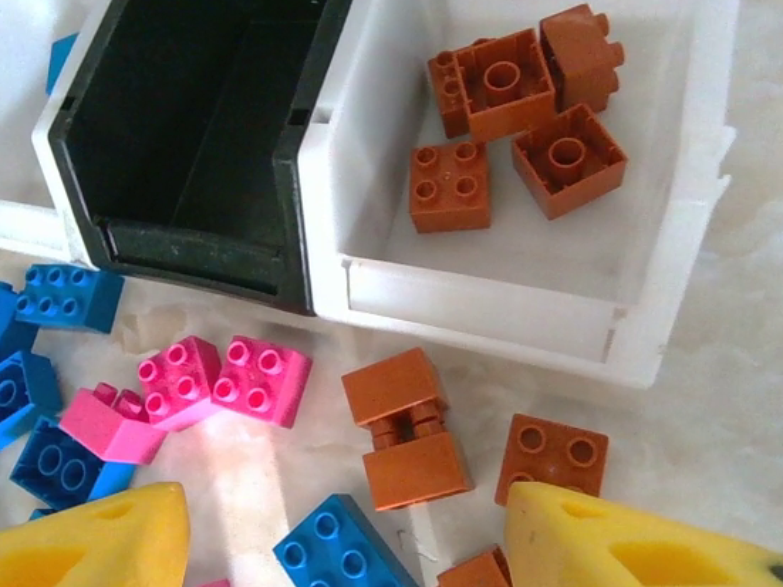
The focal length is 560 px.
how much left or right till im lined up with the pink brick at column 263, row 378
(in centimetres)
=> left by 3.3
how much left or right till im lined up with the white container at column 500, row 290
(in centimetres)
=> right by 5.1
how much left or right till im lined up with the black container at column 178, row 130
(in centimetres)
=> left by 8.5
how much left or right till im lined up with the blue brick at column 351, row 582
(in centimetres)
=> right by 0.2
What forward advance puts the fingertips level with the blue brick at column 351, row 582 (centimetres)? Digits only.
=> 6.3
How far forward is the white container at column 500, row 290, measured from the fingertips along where the gripper points (centimetres)? Digits only.
=> 9.8
